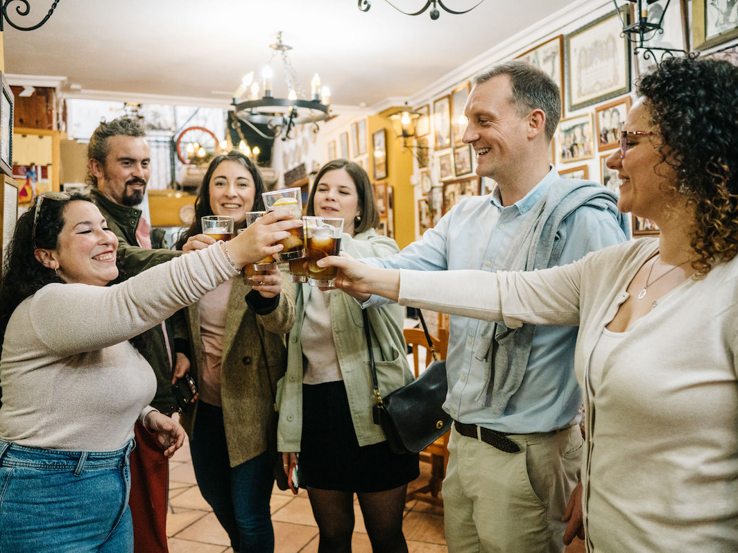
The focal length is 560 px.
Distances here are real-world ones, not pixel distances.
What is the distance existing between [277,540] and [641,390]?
2.68 meters

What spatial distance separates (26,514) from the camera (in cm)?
143

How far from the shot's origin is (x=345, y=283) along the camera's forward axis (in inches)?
62.5

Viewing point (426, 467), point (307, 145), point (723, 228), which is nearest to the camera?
point (723, 228)

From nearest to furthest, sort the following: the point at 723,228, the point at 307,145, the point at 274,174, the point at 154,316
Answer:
the point at 723,228
the point at 154,316
the point at 307,145
the point at 274,174

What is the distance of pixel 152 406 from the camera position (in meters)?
2.08

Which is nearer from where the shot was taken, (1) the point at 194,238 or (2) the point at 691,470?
(2) the point at 691,470

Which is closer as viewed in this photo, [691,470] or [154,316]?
[691,470]

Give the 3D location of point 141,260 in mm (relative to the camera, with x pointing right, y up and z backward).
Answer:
(-843, 61, -2106)

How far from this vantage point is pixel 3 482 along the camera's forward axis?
1.44m

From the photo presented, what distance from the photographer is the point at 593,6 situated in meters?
4.08

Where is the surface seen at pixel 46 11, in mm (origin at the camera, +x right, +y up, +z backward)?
(-2337, 1922, -4123)

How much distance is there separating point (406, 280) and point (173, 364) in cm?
111

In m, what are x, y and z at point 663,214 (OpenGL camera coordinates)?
(0.62, 0.13, -1.16)

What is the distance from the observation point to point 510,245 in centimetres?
165

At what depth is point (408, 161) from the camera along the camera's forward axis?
7.17 metres

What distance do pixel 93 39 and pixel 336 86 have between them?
2611mm

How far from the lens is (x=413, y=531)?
10.4 ft

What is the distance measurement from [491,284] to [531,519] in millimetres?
645

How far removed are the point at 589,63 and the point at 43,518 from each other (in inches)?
170

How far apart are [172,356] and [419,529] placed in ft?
6.06

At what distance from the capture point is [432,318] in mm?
6391

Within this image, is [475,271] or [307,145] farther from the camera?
[307,145]
